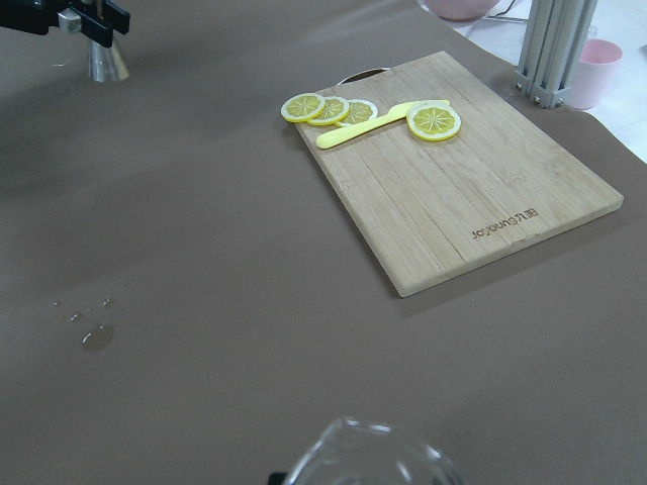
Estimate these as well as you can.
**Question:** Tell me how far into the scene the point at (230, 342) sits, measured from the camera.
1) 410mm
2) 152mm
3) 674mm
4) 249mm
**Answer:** 1

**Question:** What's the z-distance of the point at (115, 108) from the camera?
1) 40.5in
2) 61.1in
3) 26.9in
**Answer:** 3

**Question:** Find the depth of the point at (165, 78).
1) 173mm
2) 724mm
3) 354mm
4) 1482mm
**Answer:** 2

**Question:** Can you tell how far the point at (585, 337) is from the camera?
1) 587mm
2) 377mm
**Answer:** 2

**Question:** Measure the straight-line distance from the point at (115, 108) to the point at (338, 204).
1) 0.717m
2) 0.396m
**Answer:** 2

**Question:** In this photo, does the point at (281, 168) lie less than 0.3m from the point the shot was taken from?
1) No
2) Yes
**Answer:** 1

